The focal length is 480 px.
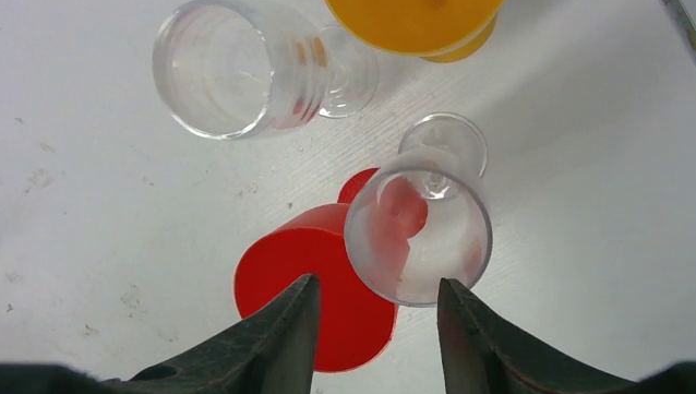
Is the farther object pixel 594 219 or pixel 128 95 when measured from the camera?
pixel 128 95

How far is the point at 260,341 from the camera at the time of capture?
0.090 metres

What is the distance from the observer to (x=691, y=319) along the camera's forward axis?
13.65 inches

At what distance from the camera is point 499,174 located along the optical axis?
1.185 ft

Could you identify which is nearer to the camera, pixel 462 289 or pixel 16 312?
pixel 462 289

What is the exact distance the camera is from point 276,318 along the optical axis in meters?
0.102

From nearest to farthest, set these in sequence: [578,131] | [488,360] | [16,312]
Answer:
1. [488,360]
2. [578,131]
3. [16,312]

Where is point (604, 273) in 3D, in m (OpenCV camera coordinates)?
(0.204, 0.060, 0.357)

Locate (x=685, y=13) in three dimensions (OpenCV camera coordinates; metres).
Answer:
(0.236, -0.128, 0.316)

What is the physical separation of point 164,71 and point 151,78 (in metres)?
0.229

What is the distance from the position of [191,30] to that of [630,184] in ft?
1.022

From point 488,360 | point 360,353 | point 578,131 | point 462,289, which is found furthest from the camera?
point 578,131

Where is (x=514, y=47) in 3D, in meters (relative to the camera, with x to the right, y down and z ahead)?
(0.121, -0.108, 0.339)

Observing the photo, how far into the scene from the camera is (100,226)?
0.468 meters

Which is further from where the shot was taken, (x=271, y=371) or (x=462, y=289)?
(x=462, y=289)

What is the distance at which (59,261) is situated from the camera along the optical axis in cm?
49.1

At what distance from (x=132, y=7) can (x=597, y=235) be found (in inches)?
16.38

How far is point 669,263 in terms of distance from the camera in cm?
34.2

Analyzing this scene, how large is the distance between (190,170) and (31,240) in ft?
0.660

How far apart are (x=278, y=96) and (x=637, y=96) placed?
0.263m

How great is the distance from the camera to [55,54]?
1.432 ft

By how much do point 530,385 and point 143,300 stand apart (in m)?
0.481

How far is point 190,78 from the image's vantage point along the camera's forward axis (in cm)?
21.6
